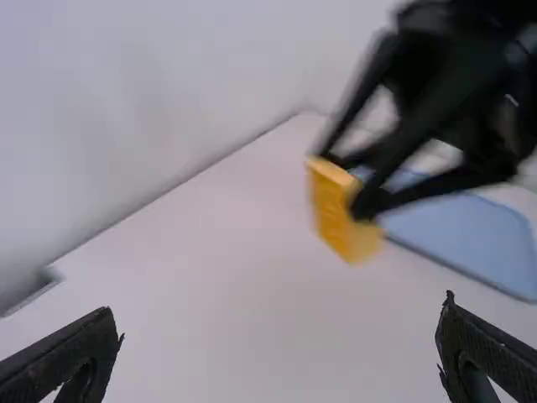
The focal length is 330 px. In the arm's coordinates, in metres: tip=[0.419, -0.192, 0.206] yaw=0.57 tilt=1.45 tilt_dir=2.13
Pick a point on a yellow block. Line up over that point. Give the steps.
Yellow block: at (355, 239)
Going straight down, the gripper lands: below the image
Gap right in the image ≈ 0.039 m
Gap up in the image ≈ 0.061 m
Image right, in the arm's axes = (cos(yaw), sin(yaw)) = (cos(0.57), sin(0.57)) = (0.842, 0.540)
Image up, in the arm's axes = (-sin(yaw), cos(yaw)) = (-0.540, 0.842)
Move = gap right × image right + gap up × image up = 0.039 × (0.842, 0.540) + 0.061 × (-0.540, 0.842) = (0.000, 0.072) m
New position = tip + move = (0.419, -0.192) + (0.000, 0.072) = (0.419, -0.120) m
Distance to move = √(0.000² + 0.072²) = 0.072 m
Lined up before moving (within 0.02 m)? 0.072 ≥ 0.02, so no
